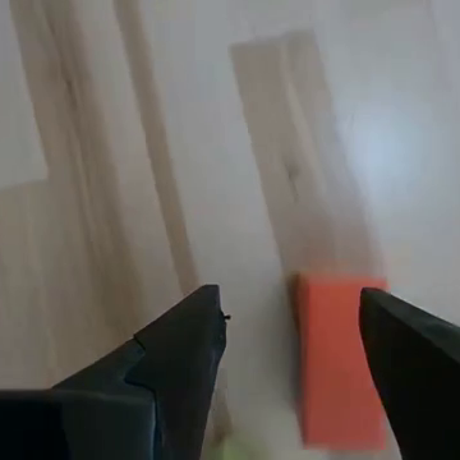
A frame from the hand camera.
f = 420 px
how far left-right is the orange block @ column 343, row 413 relative to the hand
In metres, please. Leave out the unit. Use signs: + is right. +0.021
In the approach direction, what's the distance between the fingertips and the orange block @ column 343, row 413? In metres, please. Leave out the unit. 0.020
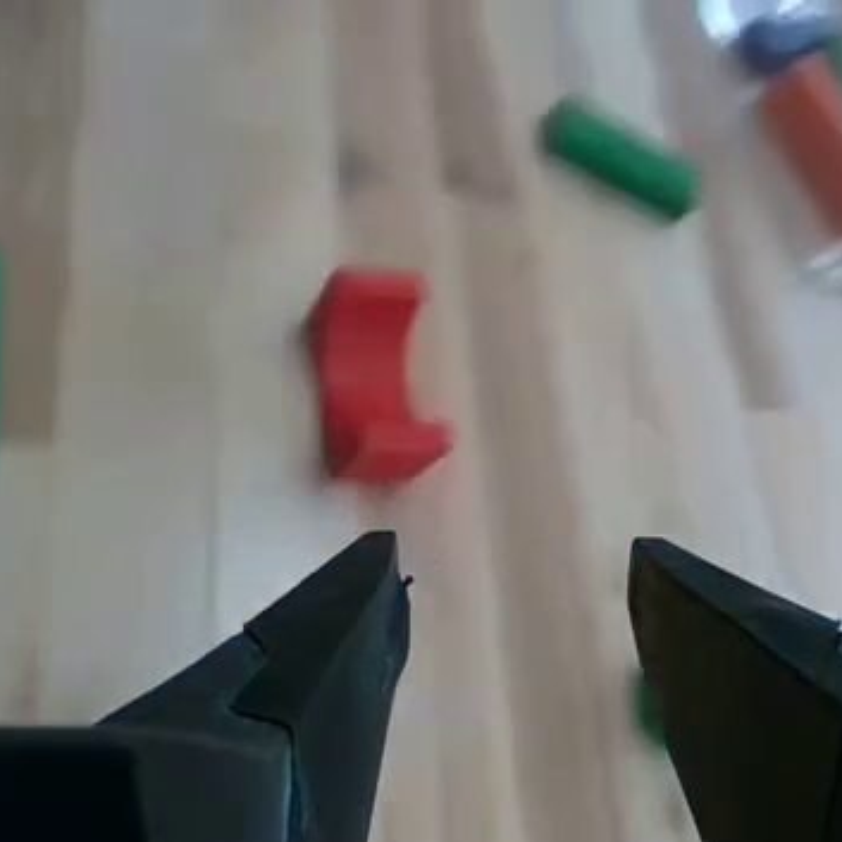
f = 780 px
how far left-right is the green cylinder @ column 585, row 134 relative to the hand
In metres, please. Leave out the unit. Positive means right. +0.049
In the approach direction, what's the distance between the fingertips and the green cylinder @ column 585, row 134? In metres, please. Leave out the unit. 0.264
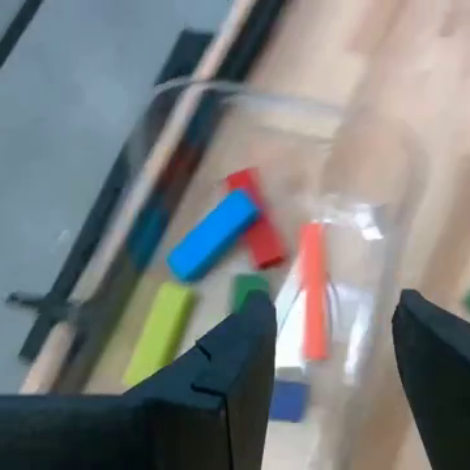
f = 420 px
how far left-right is the lime green bar block @ column 157, row 344 relative to the hand
In metres, please. Leave out the unit. Positive means right. -0.107
In the approach direction, what's the distance between the fingertips and the lime green bar block @ column 157, row 344? In metres, please. Leave out the unit. 0.157
